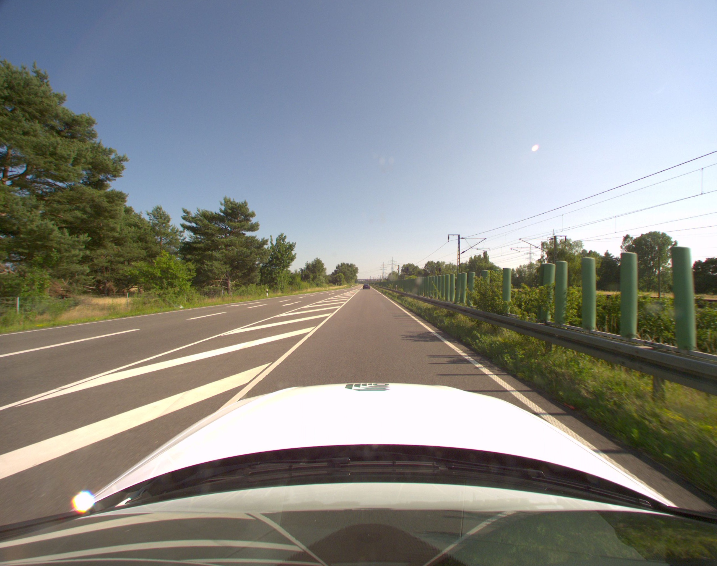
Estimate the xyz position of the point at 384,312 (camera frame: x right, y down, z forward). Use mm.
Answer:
(1099, 1597, 13965)

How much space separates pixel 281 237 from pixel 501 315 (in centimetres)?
3939

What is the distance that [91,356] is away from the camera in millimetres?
5834

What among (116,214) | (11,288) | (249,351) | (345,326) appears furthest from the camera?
(116,214)

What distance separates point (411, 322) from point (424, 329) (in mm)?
1438

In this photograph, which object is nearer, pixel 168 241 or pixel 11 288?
pixel 11 288

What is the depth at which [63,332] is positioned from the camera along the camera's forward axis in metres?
9.37

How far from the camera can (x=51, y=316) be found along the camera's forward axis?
12590mm

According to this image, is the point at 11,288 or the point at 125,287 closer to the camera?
the point at 11,288

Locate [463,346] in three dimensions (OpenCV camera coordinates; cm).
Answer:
(238, 154, 638)

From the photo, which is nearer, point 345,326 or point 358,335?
point 358,335

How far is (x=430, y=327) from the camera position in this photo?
9109 millimetres

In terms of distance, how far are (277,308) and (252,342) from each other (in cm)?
1097

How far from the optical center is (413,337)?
24.6ft

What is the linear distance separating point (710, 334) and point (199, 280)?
34300mm

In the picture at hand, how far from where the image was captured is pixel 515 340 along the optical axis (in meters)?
6.43

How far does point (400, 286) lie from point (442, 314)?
1838 centimetres

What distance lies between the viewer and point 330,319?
1140 centimetres

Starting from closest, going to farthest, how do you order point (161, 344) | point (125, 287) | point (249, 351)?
point (249, 351), point (161, 344), point (125, 287)

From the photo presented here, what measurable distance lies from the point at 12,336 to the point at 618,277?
1609cm

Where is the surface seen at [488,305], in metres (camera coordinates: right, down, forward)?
(3.43, 0.65, 7.38)

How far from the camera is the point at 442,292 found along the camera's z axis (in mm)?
13142

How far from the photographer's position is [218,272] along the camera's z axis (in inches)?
1076
